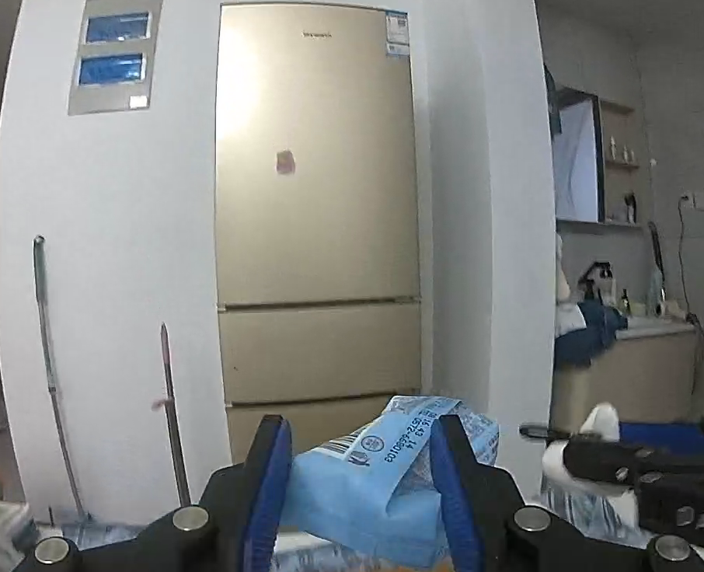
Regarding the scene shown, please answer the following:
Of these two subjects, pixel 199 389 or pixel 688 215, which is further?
pixel 688 215

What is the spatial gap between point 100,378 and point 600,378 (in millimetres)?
1753

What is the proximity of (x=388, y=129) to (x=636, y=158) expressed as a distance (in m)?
1.517

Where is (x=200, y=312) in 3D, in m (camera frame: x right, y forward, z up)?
(-0.525, 1.603, -0.091)

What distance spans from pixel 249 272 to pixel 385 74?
63.5cm

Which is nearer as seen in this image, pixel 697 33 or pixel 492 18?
pixel 492 18

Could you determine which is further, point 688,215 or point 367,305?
point 688,215

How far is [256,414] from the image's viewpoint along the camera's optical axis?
1.166 m

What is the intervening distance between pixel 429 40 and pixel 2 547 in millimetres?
1977

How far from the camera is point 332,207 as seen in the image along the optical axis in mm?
1183

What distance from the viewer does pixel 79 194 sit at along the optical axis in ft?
4.890

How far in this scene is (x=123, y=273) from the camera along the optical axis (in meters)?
1.539

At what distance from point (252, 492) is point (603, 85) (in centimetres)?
246.0

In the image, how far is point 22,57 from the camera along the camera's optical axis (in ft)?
4.571

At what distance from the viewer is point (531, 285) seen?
1405mm

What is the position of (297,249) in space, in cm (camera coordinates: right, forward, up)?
(-13.3, 117.1, 8.9)

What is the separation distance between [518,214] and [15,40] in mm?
2018

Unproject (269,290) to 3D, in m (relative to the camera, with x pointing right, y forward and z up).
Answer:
(-0.203, 1.161, -0.010)

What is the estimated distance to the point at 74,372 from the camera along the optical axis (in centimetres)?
150.7

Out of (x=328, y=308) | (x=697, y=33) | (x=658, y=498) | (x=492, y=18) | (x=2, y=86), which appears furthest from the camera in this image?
(x=2, y=86)

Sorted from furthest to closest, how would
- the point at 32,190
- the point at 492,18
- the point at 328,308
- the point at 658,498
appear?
the point at 32,190, the point at 492,18, the point at 328,308, the point at 658,498

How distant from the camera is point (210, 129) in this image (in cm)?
158.2

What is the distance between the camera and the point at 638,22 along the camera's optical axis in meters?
1.866
